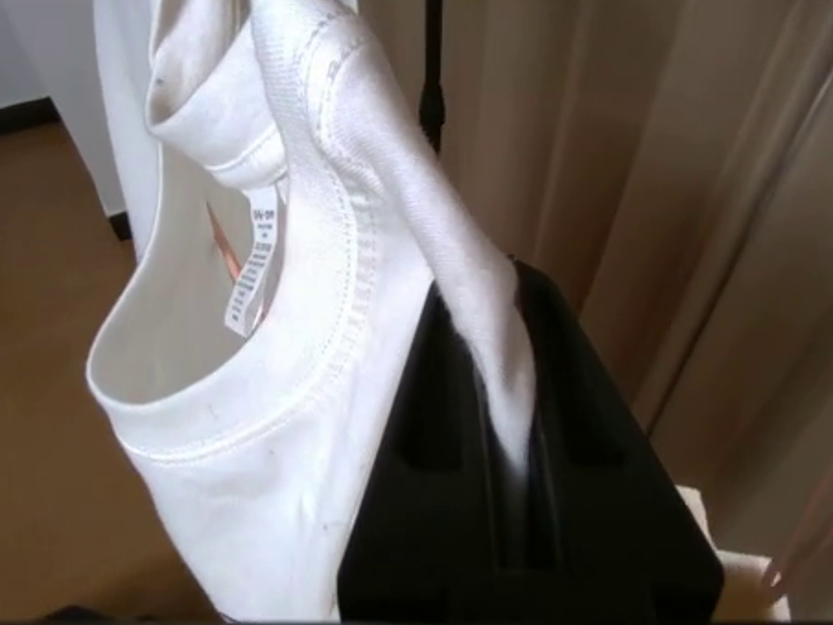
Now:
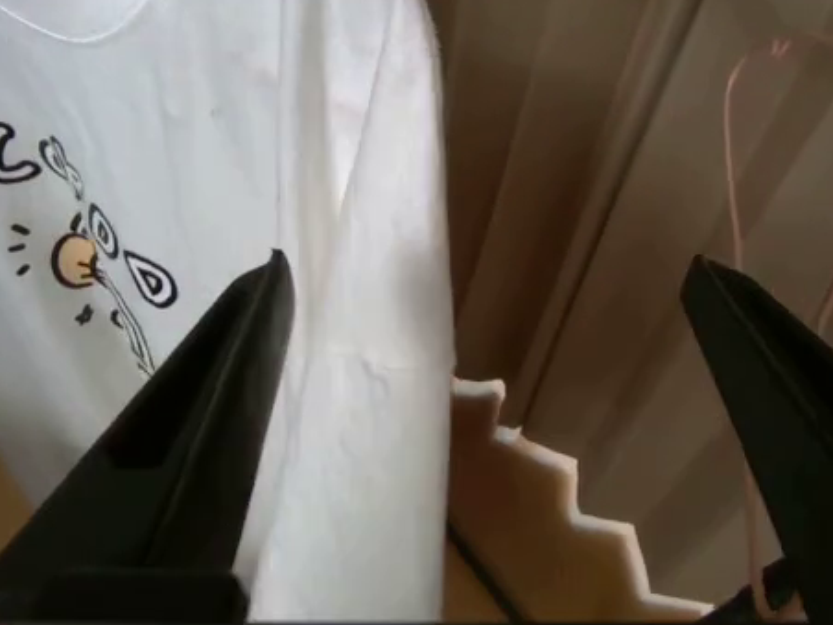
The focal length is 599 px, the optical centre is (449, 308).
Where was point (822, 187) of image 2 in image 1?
out of view
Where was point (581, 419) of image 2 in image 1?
[701, 458]
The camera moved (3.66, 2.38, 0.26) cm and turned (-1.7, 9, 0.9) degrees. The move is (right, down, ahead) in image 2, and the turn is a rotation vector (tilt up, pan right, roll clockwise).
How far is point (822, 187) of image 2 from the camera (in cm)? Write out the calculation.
In image 1: out of view, so can't triangulate
Estimated depth ≈ 67.3 cm
